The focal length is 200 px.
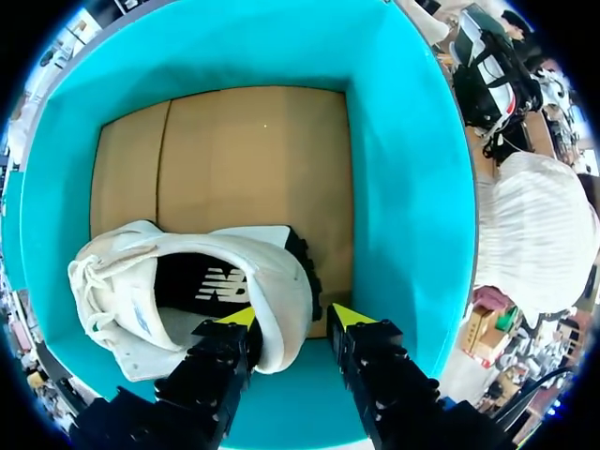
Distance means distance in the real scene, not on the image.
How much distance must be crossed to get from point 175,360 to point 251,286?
0.081 metres

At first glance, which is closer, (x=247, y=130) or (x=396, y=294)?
(x=396, y=294)

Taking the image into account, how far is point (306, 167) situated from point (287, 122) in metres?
0.053

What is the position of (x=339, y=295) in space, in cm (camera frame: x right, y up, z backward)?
(4.4, -6.9, -19.6)

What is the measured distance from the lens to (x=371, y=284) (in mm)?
155

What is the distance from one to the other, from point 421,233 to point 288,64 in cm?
18.8

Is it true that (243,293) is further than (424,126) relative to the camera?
Yes

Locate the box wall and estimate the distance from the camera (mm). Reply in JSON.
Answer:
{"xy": [402, 187], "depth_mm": 112}

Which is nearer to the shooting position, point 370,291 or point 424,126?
point 424,126

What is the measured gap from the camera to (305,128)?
7.30 inches

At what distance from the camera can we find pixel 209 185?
0.180m

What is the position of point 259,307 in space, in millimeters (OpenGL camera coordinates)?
(-17, -34, -80)

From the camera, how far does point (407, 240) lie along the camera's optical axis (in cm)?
10.9

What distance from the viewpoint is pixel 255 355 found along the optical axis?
8.1cm

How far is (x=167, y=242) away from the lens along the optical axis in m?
0.095

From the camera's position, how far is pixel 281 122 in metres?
0.183

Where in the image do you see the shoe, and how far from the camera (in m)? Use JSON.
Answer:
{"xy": [187, 273], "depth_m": 0.142}

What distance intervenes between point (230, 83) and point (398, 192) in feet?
0.663

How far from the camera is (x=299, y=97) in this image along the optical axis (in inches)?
7.20
